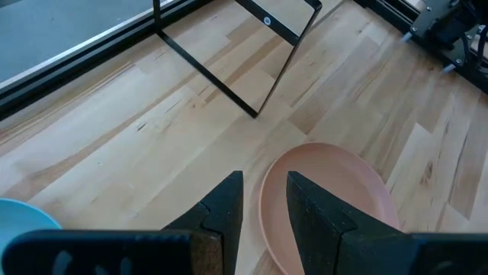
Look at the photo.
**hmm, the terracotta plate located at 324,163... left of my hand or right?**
Right

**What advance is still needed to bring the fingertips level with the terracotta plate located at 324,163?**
8.8 in

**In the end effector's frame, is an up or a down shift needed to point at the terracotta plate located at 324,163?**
Down

